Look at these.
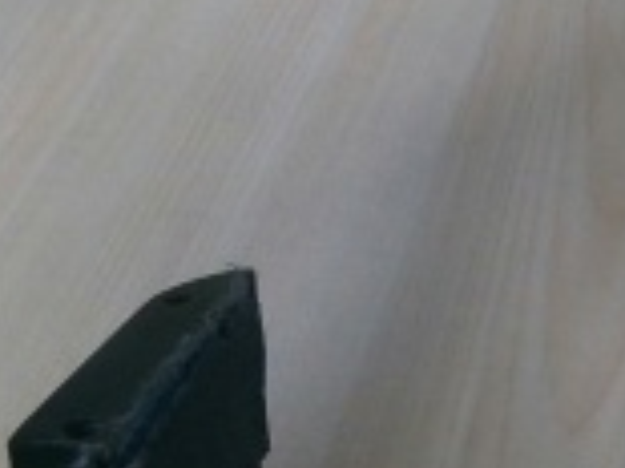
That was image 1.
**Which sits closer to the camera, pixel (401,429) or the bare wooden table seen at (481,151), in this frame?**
pixel (401,429)

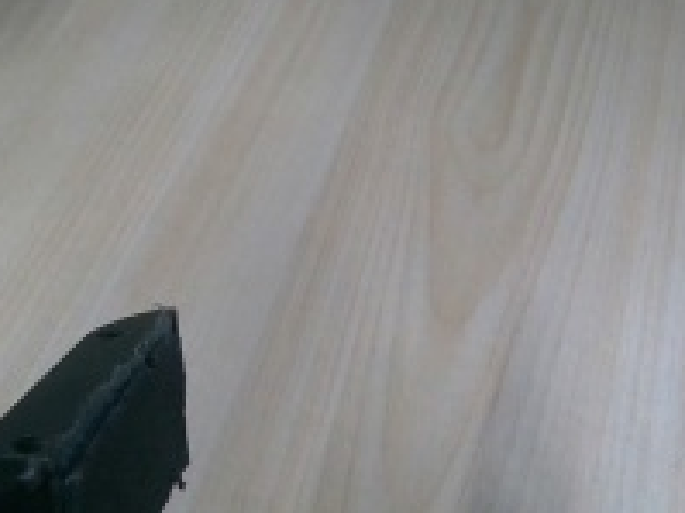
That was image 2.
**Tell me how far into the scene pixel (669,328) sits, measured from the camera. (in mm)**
160

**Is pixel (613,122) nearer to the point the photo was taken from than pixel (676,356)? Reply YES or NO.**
NO

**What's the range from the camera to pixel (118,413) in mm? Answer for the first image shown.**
75

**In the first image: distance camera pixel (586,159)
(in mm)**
174

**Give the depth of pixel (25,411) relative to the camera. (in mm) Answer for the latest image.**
75

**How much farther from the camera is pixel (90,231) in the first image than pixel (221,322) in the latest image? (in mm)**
26

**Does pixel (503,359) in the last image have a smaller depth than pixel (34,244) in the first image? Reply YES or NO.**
YES

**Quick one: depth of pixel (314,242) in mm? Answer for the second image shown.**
170

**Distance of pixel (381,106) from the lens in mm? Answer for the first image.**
190

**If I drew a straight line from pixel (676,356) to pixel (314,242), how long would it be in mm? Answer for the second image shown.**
83

